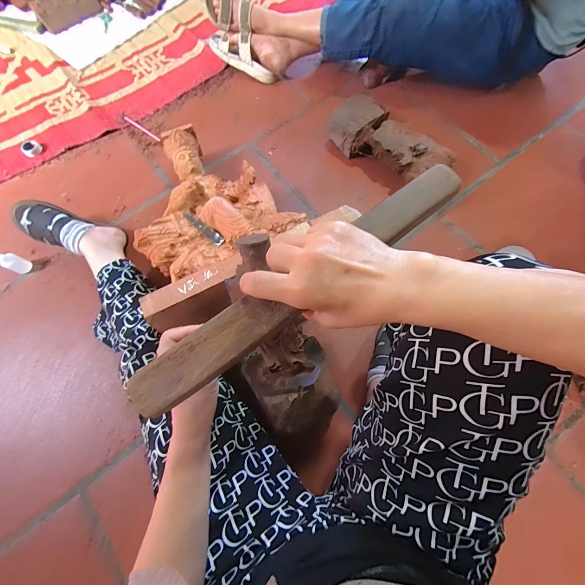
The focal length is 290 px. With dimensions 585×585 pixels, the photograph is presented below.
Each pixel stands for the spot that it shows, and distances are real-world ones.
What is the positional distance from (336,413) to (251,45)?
1.066 metres

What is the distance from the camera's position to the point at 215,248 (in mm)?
563

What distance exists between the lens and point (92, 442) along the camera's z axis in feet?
2.000

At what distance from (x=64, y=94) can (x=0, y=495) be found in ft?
3.658

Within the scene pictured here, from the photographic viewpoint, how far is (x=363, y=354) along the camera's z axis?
66.1cm

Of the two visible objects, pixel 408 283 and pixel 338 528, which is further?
pixel 338 528

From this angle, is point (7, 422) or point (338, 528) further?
point (7, 422)

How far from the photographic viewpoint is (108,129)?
867 mm

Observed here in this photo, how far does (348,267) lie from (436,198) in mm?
109

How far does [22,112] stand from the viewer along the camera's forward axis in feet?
2.945

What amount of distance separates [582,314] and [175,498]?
388 mm

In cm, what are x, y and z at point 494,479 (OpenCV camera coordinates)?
(18.5, 17.0, 26.3)

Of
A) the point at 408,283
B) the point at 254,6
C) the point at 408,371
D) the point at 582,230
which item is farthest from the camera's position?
the point at 254,6

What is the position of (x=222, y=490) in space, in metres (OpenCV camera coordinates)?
(-0.098, 0.275, 0.401)

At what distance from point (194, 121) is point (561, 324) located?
1.018 meters

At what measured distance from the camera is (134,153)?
2.813 ft

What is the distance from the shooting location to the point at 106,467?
594 mm

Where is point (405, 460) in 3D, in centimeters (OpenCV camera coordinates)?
(12.2, 18.0, 30.9)

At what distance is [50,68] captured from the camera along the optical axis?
3.141ft

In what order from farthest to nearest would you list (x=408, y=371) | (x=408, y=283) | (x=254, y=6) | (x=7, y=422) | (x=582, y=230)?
(x=254, y=6)
(x=582, y=230)
(x=7, y=422)
(x=408, y=371)
(x=408, y=283)

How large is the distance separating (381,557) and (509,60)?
111.1cm

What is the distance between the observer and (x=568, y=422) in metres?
0.589

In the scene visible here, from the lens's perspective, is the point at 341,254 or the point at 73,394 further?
the point at 73,394
